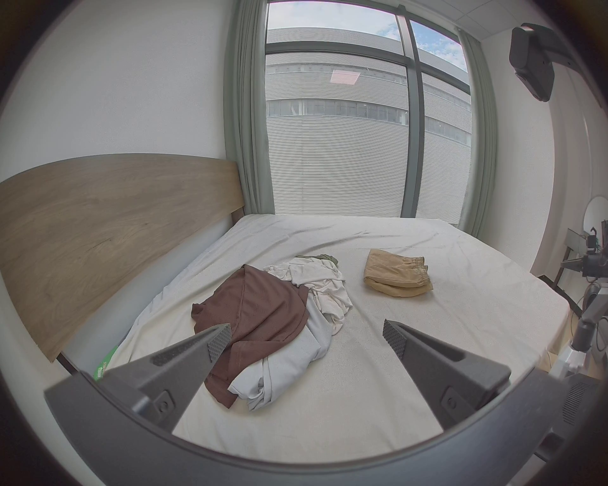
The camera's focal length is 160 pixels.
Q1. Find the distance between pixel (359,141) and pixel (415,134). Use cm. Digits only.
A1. 57.0

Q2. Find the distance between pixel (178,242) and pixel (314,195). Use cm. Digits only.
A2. 116.4

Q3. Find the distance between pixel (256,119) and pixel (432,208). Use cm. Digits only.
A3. 183.7

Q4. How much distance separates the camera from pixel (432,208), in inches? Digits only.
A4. 55.2

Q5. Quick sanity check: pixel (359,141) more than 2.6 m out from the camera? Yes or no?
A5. No

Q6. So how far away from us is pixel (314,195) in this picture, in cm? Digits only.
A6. 146.3

